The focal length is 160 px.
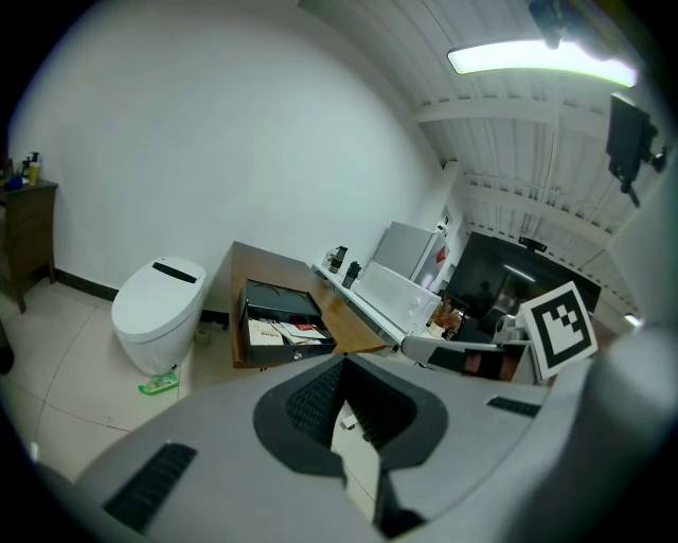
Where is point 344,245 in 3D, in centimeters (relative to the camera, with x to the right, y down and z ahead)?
(2.3, -27.8, 153.9)

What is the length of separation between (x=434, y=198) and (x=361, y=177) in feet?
4.123

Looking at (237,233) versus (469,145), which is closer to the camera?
(237,233)

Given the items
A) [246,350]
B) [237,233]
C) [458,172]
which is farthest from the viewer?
[458,172]

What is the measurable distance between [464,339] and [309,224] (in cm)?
144.9

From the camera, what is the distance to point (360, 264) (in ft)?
5.762

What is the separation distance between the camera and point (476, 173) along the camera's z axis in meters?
1.747

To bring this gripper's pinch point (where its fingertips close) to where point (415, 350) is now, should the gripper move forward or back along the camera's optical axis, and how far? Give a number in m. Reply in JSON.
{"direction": "forward", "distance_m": 0.045}

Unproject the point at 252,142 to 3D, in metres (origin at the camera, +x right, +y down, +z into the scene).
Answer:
(-0.577, -0.847, 0.781)

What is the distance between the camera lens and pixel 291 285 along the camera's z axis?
80.0cm

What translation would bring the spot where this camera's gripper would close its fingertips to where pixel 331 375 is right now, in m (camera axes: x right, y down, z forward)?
(-0.015, 0.008, -0.022)

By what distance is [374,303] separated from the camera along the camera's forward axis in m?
0.971

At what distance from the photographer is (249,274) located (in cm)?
68.5

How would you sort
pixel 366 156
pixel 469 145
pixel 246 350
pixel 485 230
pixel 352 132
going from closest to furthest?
pixel 246 350 → pixel 352 132 → pixel 366 156 → pixel 469 145 → pixel 485 230

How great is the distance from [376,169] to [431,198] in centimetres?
108.2

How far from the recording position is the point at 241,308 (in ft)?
1.330

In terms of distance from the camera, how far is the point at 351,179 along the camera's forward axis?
1.274m

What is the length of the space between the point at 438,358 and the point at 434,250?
143.0 cm

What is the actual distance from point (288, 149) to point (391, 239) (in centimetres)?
121.0

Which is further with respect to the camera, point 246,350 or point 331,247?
point 331,247

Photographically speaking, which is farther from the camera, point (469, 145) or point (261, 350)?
point (469, 145)

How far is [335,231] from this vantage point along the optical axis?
1.419 metres

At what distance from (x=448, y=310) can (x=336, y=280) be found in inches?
32.95

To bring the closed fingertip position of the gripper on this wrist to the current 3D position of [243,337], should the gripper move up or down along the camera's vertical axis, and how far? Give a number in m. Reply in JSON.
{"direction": "down", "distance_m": 0.101}

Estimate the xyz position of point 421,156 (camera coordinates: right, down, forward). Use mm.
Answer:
(951, -1429, 1576)

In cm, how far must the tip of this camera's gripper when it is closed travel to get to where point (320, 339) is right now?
37.7

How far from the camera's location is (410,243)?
1425mm
